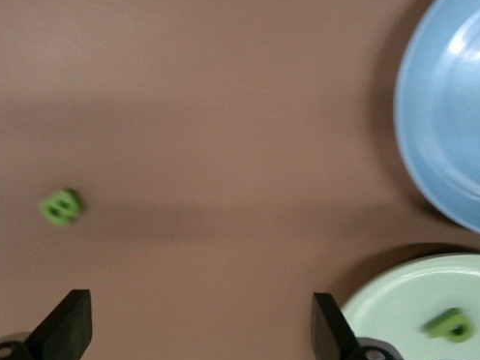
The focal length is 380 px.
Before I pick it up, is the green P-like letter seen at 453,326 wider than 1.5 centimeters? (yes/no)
Yes.
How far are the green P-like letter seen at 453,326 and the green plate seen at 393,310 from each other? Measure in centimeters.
Approx. 4.4 centimeters.
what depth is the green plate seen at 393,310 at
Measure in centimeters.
Approx. 29.2 centimeters.
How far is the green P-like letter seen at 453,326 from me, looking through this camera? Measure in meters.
Approx. 0.282 meters.
